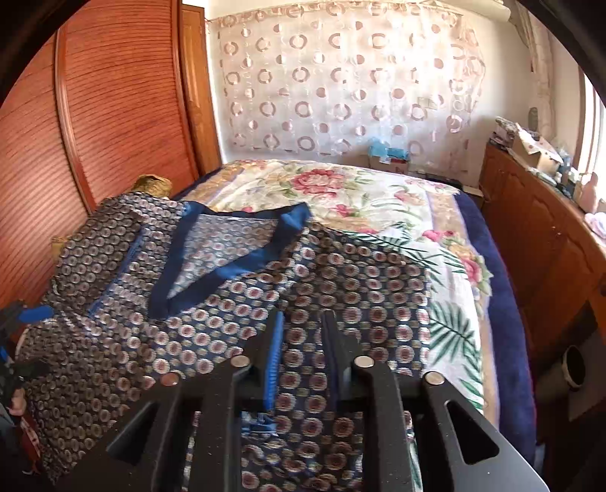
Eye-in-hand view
**Question:** Based on this photo, what's the distance between the spot at pixel (367, 214) and the spot at pixel (257, 166)? Measure in centimetres. No need to be exact. Answer in JSON.
**Answer:** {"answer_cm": 73}

**Question:** Based on this photo, what's the distance between the spot at pixel (183, 372) and the spot at pixel (363, 64)? Measure in centimetres. No need to be exact. Answer in JSON.
**Answer:** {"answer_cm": 197}

**Question:** Based on this photo, what's the distance between the spot at pixel (429, 270) and the spot at pixel (425, 326)? Measure in centimetres. No need to be exact. Answer in JSON.
**Answer:** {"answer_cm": 10}

**Question:** What depth would a depth sensor at the camera report for the spot at pixel (363, 64)? Measure in centimetres. No need to be exact. Answer in JSON.
**Answer:** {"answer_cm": 125}

**Question:** The spot at pixel (348, 261) or the spot at pixel (367, 214), which one's closer? Answer in JSON.
**Answer:** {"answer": "spot at pixel (348, 261)"}

